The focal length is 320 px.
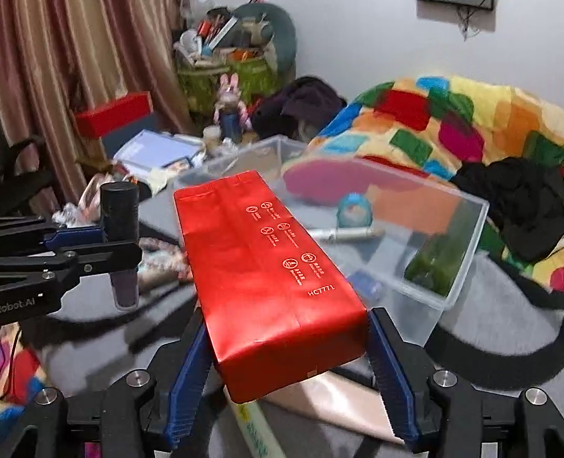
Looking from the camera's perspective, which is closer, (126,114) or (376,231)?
(376,231)

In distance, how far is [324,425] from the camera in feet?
0.558

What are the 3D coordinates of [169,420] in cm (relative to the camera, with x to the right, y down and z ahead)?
(-2.6, 4.4, 6.3)

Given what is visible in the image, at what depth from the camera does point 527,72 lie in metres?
1.127

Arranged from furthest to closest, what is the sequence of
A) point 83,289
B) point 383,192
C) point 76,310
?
point 383,192 → point 83,289 → point 76,310

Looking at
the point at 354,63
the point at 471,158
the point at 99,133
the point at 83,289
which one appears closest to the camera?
the point at 83,289

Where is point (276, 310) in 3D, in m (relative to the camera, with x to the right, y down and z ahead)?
(-0.002, 0.028, 0.107)

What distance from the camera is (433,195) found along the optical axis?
29.2cm

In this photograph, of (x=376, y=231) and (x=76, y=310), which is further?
(x=376, y=231)

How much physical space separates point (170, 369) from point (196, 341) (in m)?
0.015

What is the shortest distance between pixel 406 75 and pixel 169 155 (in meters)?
1.339

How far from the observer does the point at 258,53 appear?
174.5 centimetres

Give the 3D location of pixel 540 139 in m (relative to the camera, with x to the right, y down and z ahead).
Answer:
(0.685, -0.242, 0.640)

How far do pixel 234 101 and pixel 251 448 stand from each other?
4.159 ft

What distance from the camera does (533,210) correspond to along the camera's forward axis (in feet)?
1.740

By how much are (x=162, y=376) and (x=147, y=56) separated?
2.012m

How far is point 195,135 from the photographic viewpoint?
202.8 cm

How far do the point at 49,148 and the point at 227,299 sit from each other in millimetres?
1898

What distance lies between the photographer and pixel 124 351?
21.4cm

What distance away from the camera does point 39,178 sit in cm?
121.0

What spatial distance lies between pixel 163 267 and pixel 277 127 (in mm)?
912

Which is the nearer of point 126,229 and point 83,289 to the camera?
point 126,229

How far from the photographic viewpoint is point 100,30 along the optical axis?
1382 millimetres
